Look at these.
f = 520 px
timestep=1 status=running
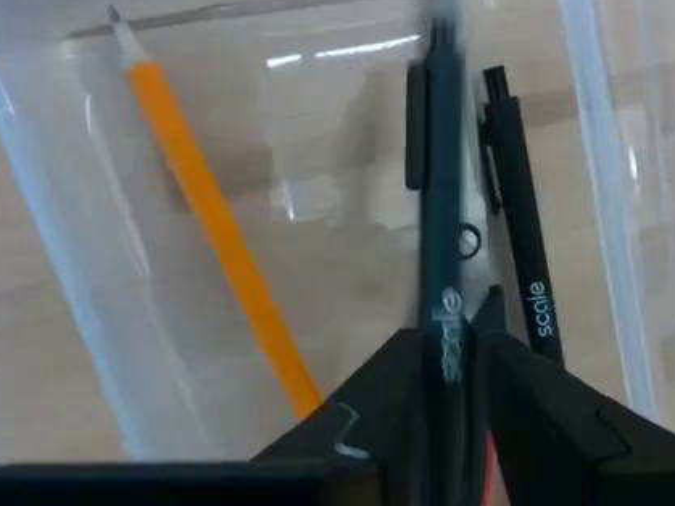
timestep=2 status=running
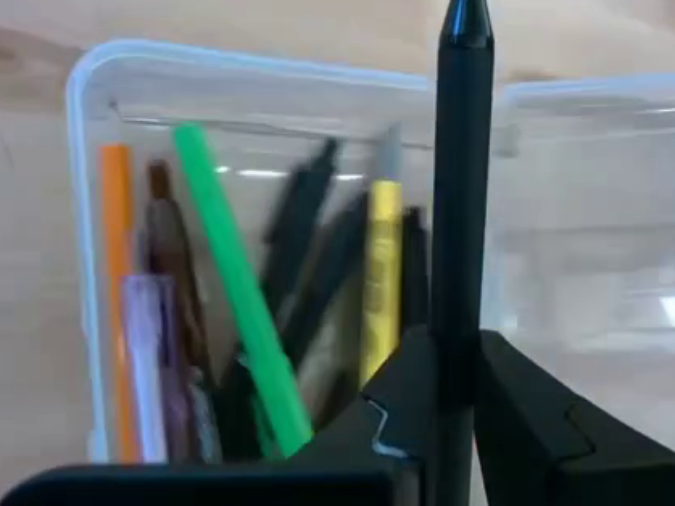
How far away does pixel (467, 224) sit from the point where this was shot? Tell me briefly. About 8.8 cm from the camera.
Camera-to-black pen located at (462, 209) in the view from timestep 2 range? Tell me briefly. Close to 8.7 cm.
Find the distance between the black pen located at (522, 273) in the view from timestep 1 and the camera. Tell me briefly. Depth: 14.9 cm.
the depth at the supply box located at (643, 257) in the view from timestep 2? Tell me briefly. Roughly 30.9 cm.
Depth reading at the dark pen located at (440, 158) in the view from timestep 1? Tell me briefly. 13.5 cm.
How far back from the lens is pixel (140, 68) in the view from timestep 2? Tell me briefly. About 18.2 cm from the camera.
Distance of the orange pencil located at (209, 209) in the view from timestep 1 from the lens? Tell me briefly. Maybe 14.4 cm.
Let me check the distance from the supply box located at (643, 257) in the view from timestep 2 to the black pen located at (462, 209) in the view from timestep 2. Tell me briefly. ~28.1 cm
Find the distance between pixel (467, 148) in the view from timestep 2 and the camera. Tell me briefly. Around 8.5 cm.
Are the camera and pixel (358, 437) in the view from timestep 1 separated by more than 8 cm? No.
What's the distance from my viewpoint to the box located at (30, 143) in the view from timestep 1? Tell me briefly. I'd say 13.6 cm.
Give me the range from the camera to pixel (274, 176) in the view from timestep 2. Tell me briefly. Roughly 20.3 cm.
